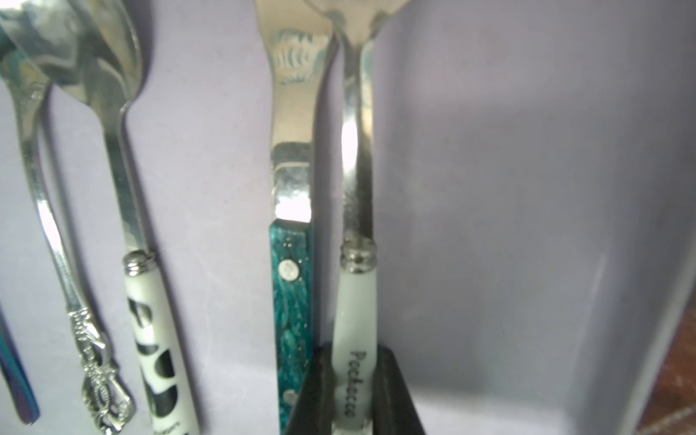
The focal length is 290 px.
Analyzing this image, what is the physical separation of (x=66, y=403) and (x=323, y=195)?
0.167 m

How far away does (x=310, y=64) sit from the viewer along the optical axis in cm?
6.7

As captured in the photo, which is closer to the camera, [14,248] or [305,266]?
[305,266]

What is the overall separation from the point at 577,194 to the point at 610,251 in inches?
0.68

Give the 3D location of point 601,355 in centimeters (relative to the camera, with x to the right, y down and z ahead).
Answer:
(7.2, 3.6, 8.3)

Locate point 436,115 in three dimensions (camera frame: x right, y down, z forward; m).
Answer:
(0.022, -0.024, 0.069)

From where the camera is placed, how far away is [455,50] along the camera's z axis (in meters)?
0.064

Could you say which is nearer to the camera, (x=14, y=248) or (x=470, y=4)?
(x=470, y=4)

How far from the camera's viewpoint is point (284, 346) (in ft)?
0.303

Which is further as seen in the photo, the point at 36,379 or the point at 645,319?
the point at 36,379

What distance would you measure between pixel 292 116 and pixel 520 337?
0.285ft

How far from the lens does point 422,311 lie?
0.090m

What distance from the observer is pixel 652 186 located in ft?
0.214

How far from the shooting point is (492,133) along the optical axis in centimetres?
6.8

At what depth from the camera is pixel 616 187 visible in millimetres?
67

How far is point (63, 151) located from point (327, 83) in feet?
0.300

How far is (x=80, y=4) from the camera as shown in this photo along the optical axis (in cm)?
6.9

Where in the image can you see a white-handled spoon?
(355, 297)
